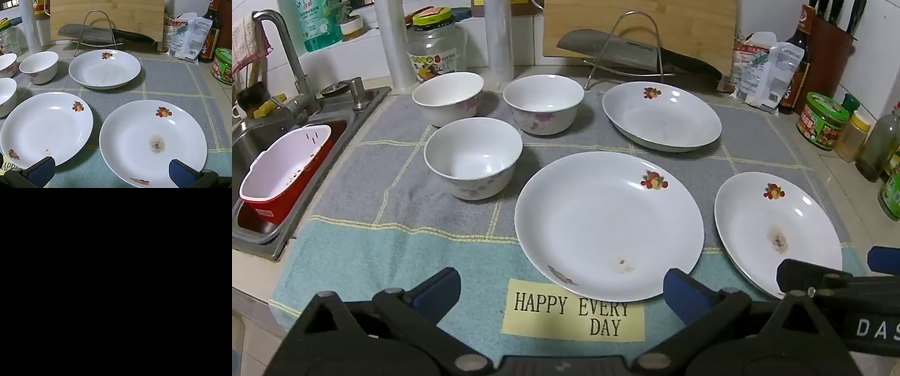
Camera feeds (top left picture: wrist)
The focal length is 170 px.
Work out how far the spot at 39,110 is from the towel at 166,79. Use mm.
It comes to 317 mm.
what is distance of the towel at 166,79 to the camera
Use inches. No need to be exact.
The camera is 18 in from the towel at 166,79.
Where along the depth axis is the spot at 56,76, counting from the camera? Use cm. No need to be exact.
Looks like 46 cm.
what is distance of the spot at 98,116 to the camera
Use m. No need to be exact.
About 0.35 m from the camera.
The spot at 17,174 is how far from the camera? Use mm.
75 mm or so.
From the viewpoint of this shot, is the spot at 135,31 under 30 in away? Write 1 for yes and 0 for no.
1
